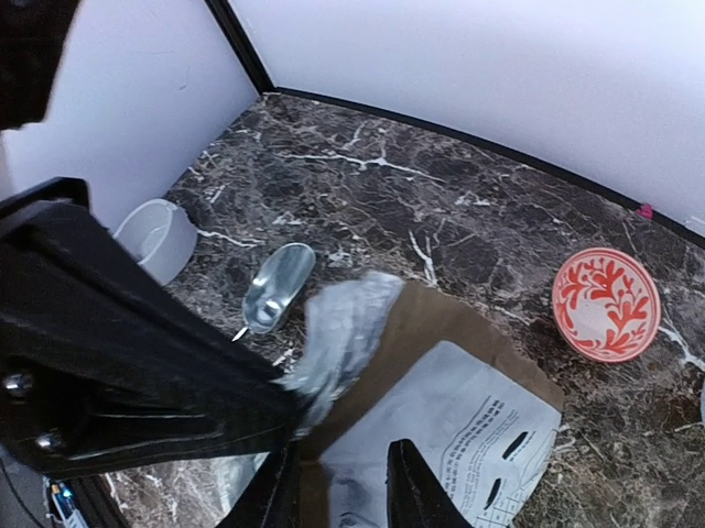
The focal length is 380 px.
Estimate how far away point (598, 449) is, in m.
0.27
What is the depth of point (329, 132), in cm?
59.2
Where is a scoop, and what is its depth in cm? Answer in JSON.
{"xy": [284, 272], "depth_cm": 42.7}
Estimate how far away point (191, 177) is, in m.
0.65
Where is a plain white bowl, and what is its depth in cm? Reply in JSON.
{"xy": [160, 252], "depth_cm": 51.0}
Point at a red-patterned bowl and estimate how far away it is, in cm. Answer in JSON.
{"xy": [606, 296], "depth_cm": 32.5}
